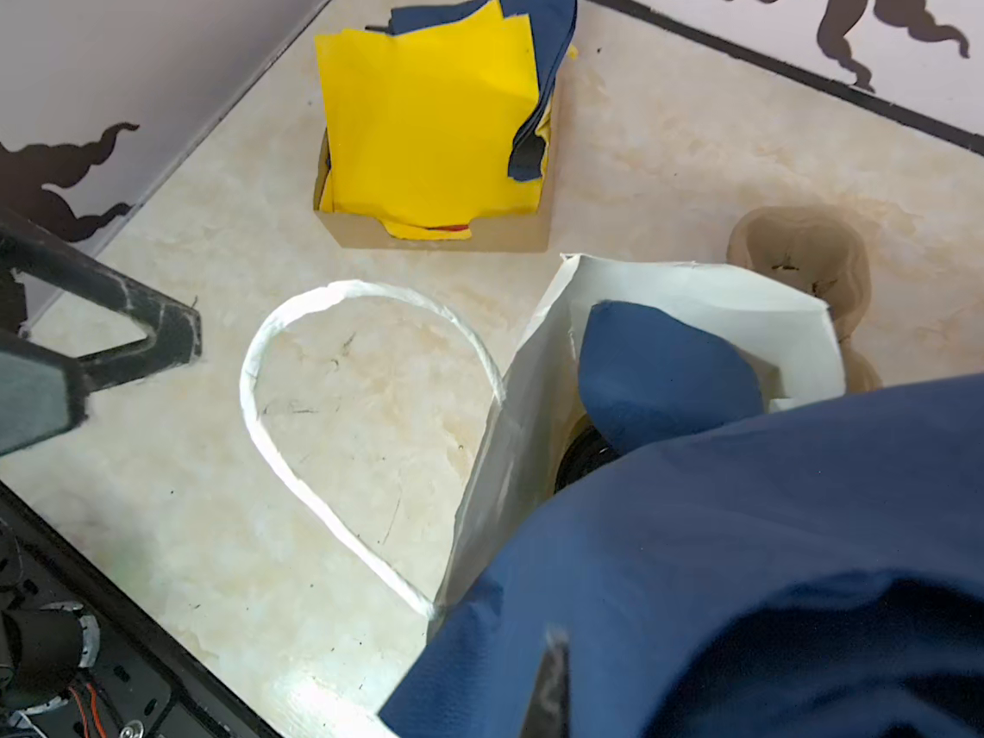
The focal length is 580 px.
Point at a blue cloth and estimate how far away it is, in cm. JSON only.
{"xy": [667, 381], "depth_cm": 25.6}
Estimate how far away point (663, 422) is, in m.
0.26
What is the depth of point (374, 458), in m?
0.49
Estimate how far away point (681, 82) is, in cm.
61.1
